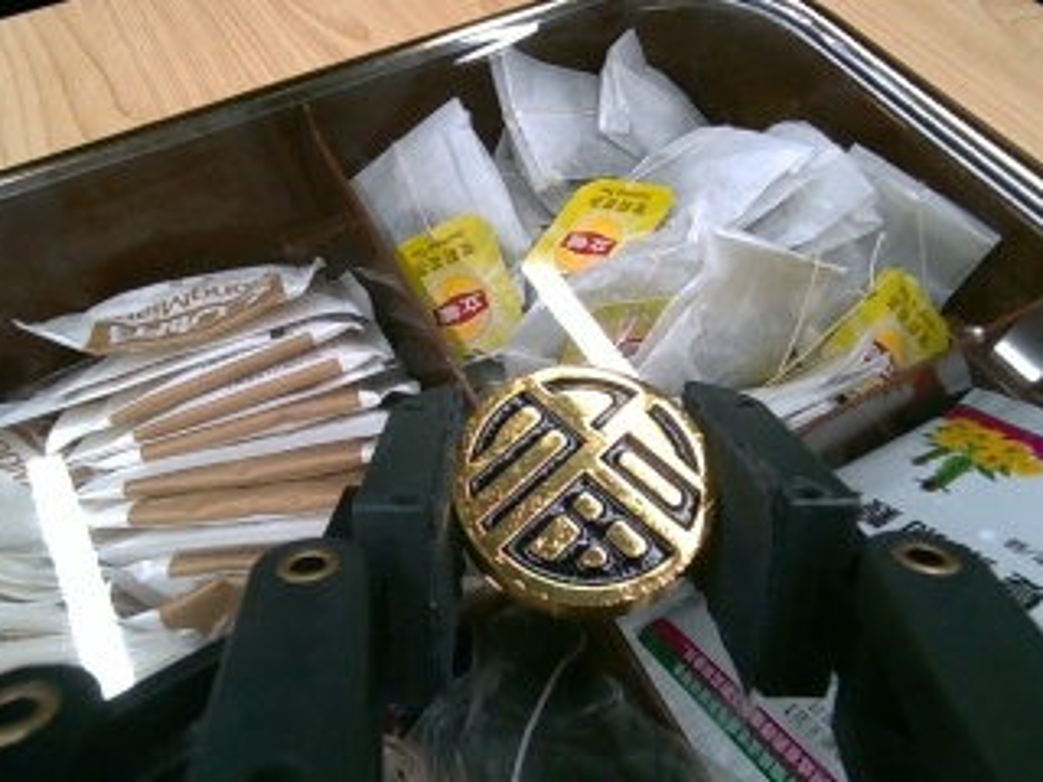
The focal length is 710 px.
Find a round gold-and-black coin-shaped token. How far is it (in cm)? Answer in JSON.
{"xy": [581, 480], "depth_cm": 7.8}
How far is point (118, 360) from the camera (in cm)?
15.3
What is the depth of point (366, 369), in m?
0.15
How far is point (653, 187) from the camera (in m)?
0.16
